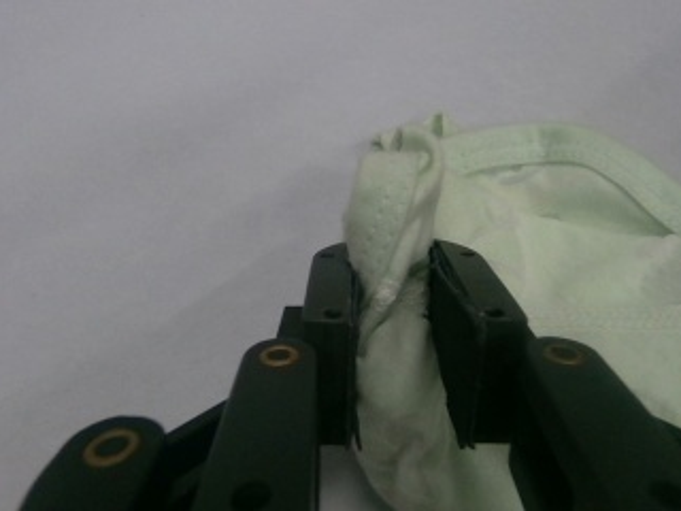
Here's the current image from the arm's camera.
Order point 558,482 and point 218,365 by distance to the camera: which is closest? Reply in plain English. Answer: Point 558,482 is nearer the lens.
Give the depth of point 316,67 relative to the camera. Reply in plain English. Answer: It's 0.147 m away.
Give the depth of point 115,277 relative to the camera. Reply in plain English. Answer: Depth: 0.111 m.
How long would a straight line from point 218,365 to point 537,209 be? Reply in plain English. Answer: 0.082 m or so.
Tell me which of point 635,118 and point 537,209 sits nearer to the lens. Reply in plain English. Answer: Point 537,209 is closest.
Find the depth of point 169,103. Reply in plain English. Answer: I'd estimate 0.134 m.
